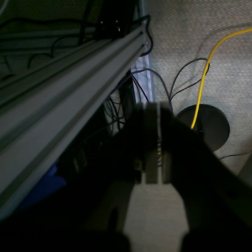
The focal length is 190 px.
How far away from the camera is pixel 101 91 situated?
27.9cm

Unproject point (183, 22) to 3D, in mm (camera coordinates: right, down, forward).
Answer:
(174, -312, 556)

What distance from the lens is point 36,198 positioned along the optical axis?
0.518 ft

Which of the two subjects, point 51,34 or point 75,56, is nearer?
point 75,56

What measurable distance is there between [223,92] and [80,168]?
21.89 inches

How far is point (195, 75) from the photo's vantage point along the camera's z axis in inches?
24.88

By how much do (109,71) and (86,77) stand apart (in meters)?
0.070

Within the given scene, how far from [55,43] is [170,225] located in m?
1.190

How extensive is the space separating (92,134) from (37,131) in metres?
0.566

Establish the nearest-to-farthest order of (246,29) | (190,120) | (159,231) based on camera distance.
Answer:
(246,29) < (190,120) < (159,231)

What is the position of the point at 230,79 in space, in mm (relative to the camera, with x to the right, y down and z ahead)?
(356, -159, 605)

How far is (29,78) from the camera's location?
7.65 inches

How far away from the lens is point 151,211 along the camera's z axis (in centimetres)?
117.5

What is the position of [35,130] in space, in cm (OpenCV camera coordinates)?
(-7.0, 0.4, 16.5)

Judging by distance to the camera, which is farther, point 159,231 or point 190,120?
point 159,231

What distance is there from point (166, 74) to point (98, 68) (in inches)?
17.41

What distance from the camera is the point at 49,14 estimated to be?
0.649 metres

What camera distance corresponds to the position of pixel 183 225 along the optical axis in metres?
1.190

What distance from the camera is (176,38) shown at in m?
0.586

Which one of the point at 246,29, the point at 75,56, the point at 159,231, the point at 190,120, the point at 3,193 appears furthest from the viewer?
the point at 159,231

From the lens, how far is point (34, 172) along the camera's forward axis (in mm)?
165

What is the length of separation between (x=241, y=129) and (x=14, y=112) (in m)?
0.762

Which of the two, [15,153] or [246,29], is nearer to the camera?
[15,153]
